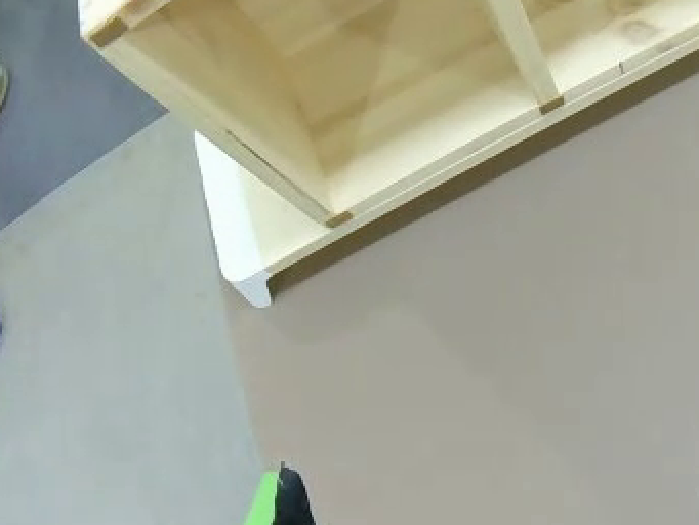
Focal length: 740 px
**Question:** Which is nearer in depth, the surface at 228,359 or the surface at 343,44?
**Answer:** the surface at 343,44

**Question:** The surface at 343,44 is how far from the surface at 7,269? Roughly is fine.
**Answer:** 2.0 m

**Question:** distance camera the surface at 490,234
Roughly is fine.
**Answer:** 0.6 m

**Question:** Along the viewing direction, how far away is the surface at 396,452? Roughly is fine.
**Answer:** 0.6 m

**Question:** I need to know: is the surface at 148,259 nearer the camera than the surface at 7,269 is? Answer yes or no.
**Answer:** yes

